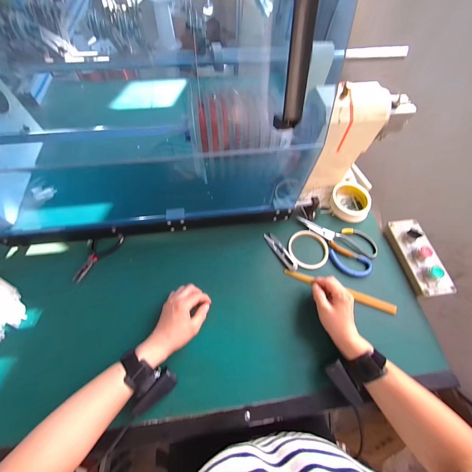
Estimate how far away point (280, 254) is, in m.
0.492
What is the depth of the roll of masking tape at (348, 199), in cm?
55.9
